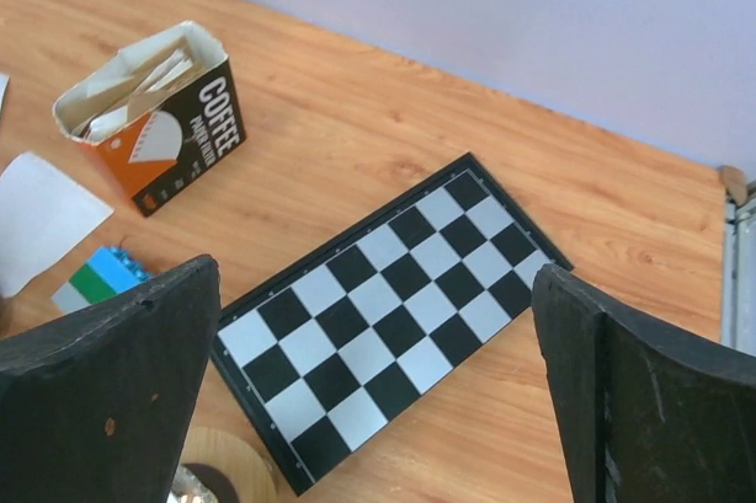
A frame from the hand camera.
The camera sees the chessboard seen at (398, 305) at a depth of 471mm.
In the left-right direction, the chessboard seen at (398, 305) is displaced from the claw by 7mm to the right.
